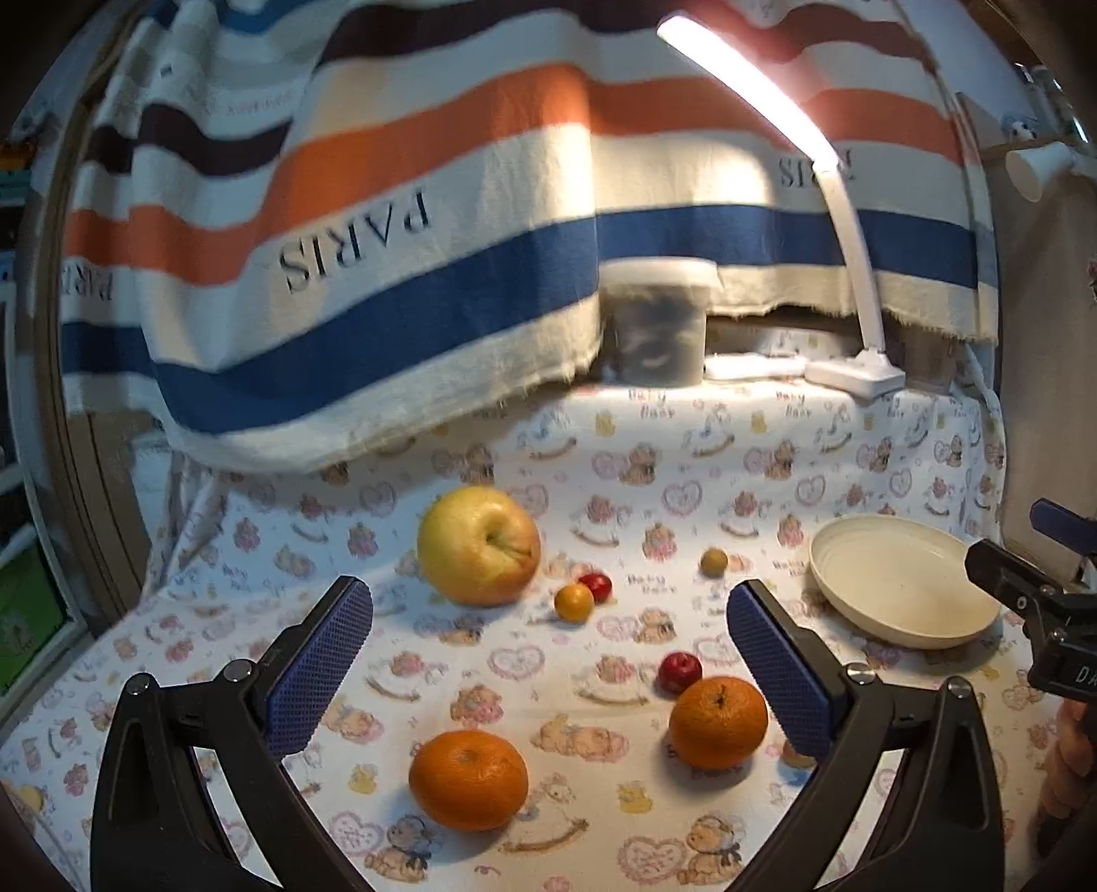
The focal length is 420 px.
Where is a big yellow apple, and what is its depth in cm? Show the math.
Pixel: (478, 546)
Endpoints: (417, 546), (540, 546)
Apparent size = 540 − 417 = 123 px
Real size ≈ 8.8 cm
Depth = focal length × real size / apparent size = 420 × 8.8 / 123 = 30.0 cm
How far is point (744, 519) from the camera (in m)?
0.352
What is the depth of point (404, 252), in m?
0.269
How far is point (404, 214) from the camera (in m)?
0.263
